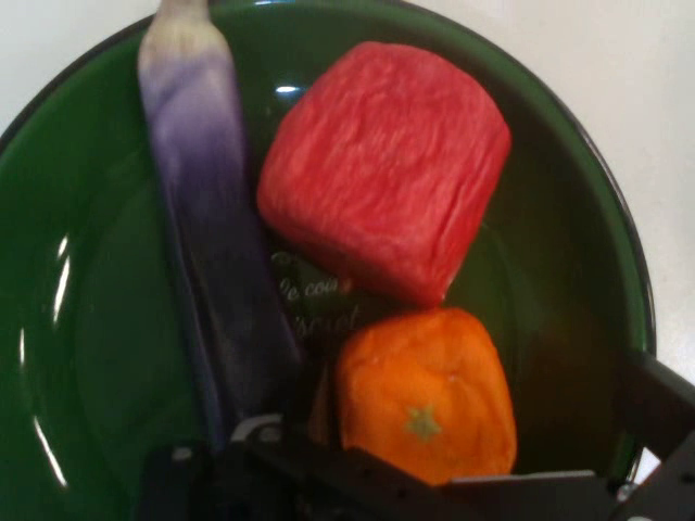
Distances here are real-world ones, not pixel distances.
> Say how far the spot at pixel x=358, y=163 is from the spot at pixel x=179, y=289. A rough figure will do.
3 in
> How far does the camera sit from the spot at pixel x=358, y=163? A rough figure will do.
7 in
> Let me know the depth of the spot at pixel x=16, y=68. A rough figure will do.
10 in
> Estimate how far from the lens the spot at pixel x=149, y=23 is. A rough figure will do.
9 in
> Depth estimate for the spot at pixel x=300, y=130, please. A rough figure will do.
7 in
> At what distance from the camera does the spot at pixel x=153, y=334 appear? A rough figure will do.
9 in
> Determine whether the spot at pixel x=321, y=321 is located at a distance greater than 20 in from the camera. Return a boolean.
false
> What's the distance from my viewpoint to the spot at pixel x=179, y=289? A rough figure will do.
9 in
